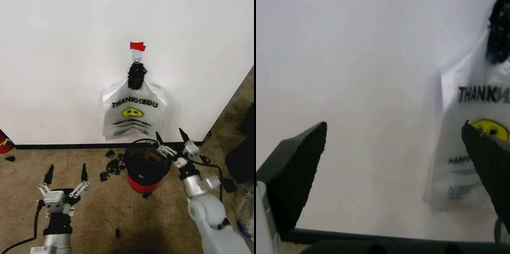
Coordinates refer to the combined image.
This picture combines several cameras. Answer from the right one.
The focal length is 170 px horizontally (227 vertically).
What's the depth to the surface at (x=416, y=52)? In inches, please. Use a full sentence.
Seen from the camera, the surface at (x=416, y=52) lies at a depth of 18.2 inches.
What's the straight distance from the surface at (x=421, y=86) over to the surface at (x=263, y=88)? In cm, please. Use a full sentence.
A straight line from the surface at (x=421, y=86) to the surface at (x=263, y=88) would be 47.2 centimetres long.
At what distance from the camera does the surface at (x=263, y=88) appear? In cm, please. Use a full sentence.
The surface at (x=263, y=88) is at a depth of 51.1 centimetres.
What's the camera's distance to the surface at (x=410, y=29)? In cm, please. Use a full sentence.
The surface at (x=410, y=29) has a depth from the camera of 44.9 centimetres.
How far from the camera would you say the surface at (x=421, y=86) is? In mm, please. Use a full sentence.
The surface at (x=421, y=86) sits 482 millimetres from the camera.
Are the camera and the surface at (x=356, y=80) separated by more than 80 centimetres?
No
